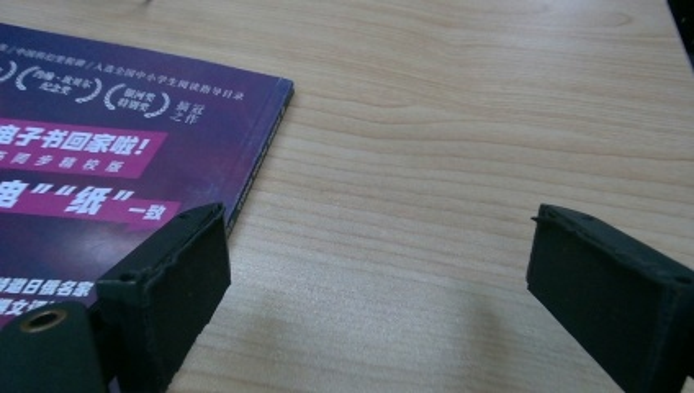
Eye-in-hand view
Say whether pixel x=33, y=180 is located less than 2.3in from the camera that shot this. no
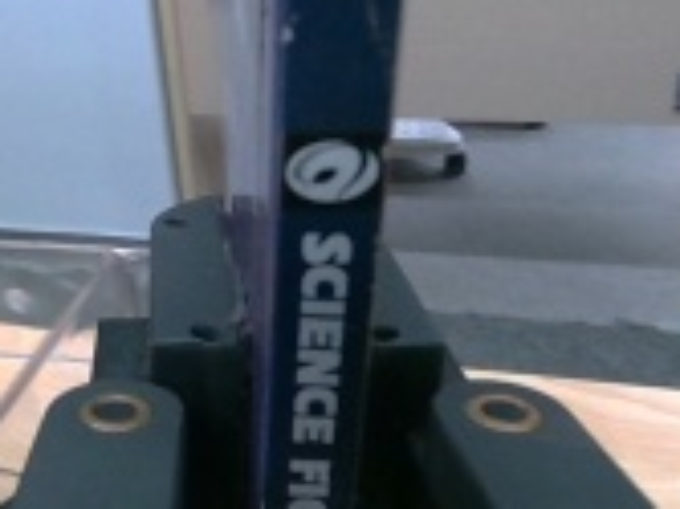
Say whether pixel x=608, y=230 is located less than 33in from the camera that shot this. no
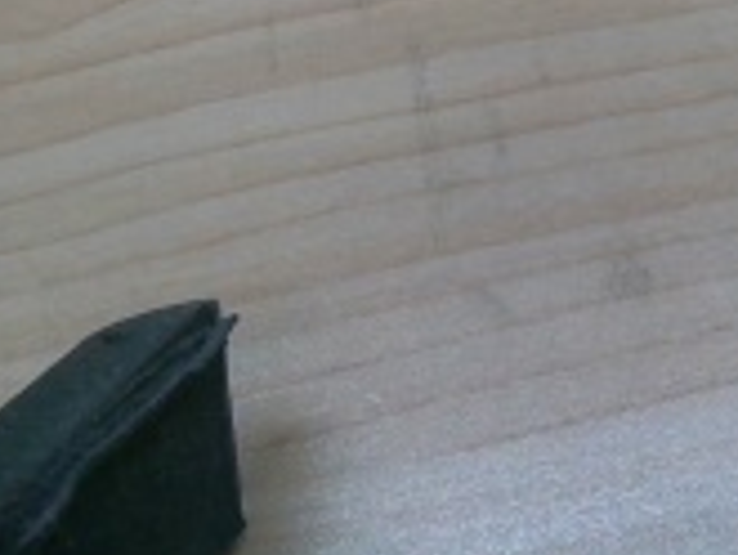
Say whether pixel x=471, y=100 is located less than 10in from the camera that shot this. yes
